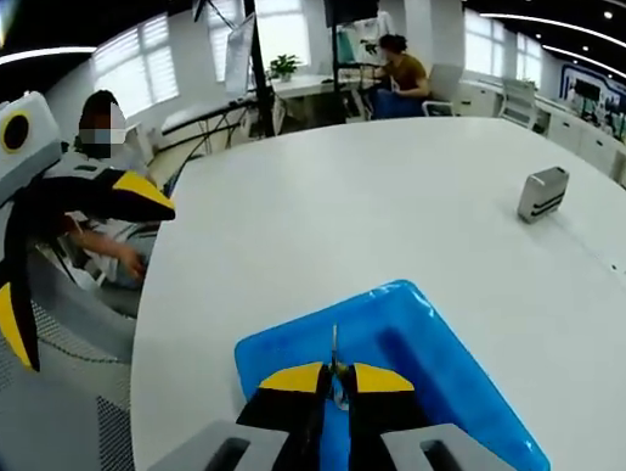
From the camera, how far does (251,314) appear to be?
21.7 cm

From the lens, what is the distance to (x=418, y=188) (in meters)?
0.352

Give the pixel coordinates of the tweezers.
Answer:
[334,345]

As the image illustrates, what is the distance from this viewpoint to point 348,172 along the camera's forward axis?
412 mm

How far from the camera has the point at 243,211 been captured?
354 millimetres

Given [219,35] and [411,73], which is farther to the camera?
[219,35]

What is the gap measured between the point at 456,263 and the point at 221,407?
0.250 metres

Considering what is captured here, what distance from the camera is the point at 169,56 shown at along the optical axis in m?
2.753

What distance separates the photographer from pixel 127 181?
12.5 cm

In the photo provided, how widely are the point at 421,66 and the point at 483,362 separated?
200.8 centimetres

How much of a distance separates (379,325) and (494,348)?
0.333 feet

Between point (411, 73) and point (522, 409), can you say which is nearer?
point (522, 409)

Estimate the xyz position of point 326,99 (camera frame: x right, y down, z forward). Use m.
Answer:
(0.110, -1.351, 2.297)

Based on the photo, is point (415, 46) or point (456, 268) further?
point (415, 46)

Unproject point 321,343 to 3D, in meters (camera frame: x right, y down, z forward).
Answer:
(0.005, 0.072, 0.160)

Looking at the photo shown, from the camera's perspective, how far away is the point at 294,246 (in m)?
0.281

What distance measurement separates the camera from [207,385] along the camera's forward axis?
0.165 meters

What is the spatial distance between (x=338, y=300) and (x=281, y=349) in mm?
84
